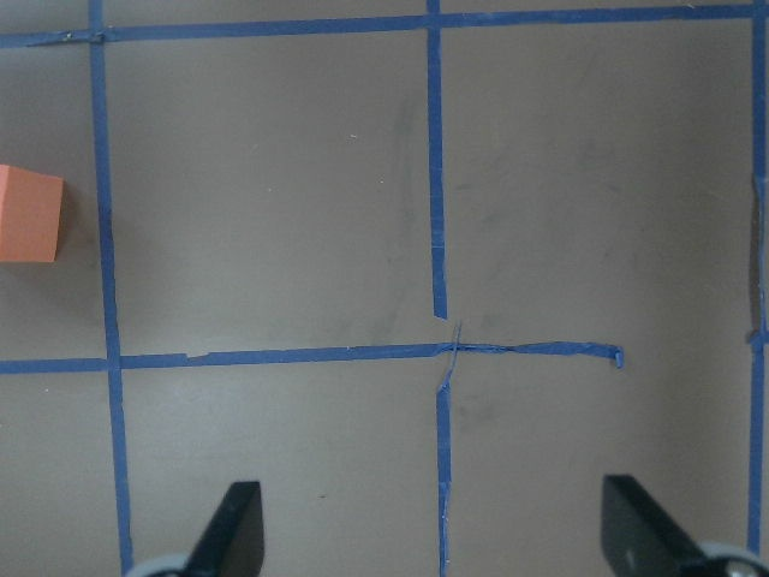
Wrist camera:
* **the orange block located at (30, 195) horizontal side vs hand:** left
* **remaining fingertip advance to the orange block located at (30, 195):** 22.2 cm
